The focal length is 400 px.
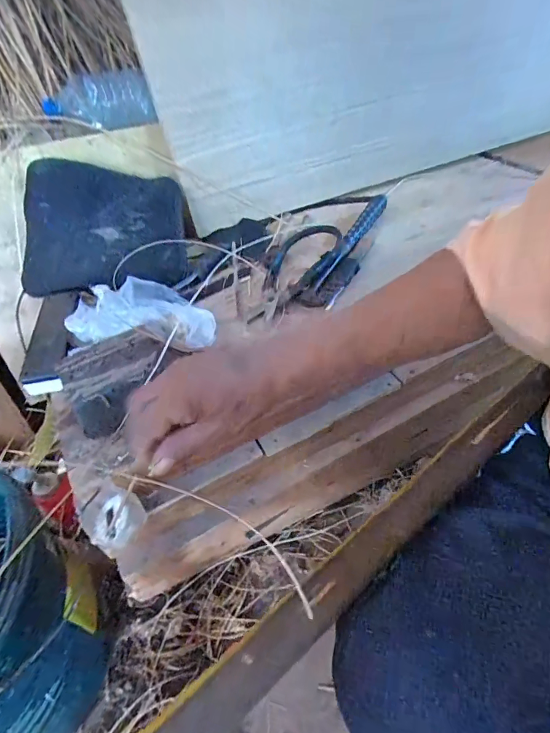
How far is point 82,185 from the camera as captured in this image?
1.853 ft

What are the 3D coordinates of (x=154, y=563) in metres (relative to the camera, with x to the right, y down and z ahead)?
(-0.140, 0.230, 0.471)

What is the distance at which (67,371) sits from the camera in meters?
0.430

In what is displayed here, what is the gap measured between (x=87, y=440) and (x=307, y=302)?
1.054 feet

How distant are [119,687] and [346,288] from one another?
0.631m

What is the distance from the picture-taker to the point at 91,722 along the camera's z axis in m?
0.517

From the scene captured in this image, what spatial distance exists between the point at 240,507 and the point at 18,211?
542mm

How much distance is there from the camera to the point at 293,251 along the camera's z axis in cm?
64.4

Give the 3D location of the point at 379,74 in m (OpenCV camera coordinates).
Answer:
(0.153, -0.426, 0.589)

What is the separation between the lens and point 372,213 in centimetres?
67.3

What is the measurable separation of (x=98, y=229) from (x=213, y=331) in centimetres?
23.6

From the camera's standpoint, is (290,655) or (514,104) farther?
(514,104)

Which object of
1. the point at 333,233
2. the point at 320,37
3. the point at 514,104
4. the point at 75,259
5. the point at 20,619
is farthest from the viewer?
the point at 514,104

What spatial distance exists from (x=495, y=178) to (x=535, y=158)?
0.286 metres

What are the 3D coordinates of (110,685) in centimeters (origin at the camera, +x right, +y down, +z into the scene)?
(-22.4, 43.5, 55.0)

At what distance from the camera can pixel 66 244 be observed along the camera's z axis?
1.897 ft

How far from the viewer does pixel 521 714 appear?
257 millimetres

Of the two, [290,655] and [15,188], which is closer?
[290,655]

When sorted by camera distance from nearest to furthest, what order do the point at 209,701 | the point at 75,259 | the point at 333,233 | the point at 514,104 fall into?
the point at 209,701 < the point at 75,259 < the point at 333,233 < the point at 514,104

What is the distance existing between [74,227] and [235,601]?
0.591 metres

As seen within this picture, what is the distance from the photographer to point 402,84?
62.7cm

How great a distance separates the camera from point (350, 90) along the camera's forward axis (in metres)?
0.637

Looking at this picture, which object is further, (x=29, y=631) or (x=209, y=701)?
(x=29, y=631)
